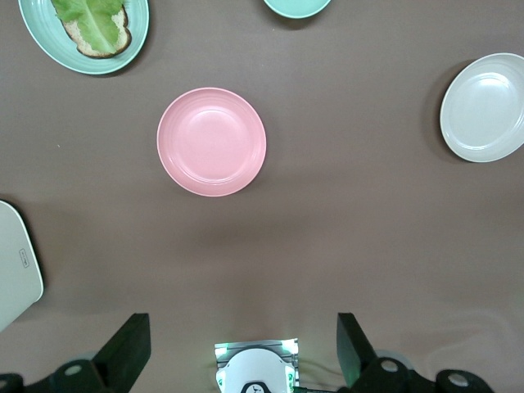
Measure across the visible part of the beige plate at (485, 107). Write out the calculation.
Real size ≈ 19.4 cm
Edges: (481, 57), (481, 162)
Apparent size = 162 - 57 = 105 px
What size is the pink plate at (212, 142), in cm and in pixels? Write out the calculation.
Real size ≈ 19.9 cm
Edges: (156, 142), (266, 142)
Apparent size = 266 - 156 = 110 px
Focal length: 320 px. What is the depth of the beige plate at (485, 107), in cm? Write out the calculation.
Depth = focal length * real size / apparent size = 320 * 19.4 / 105 = 59.1 cm
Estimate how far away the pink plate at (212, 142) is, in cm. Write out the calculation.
Depth = focal length * real size / apparent size = 320 * 19.9 / 110 = 57.9 cm
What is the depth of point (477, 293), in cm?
73.2
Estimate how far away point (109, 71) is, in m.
0.534
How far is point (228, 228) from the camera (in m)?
0.654
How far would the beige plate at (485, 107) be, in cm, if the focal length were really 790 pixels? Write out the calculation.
Depth = focal length * real size / apparent size = 790 * 19.4 / 105 = 146.0 cm
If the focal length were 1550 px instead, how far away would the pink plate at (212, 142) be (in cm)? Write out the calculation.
Depth = focal length * real size / apparent size = 1550 * 19.9 / 110 = 280.4 cm
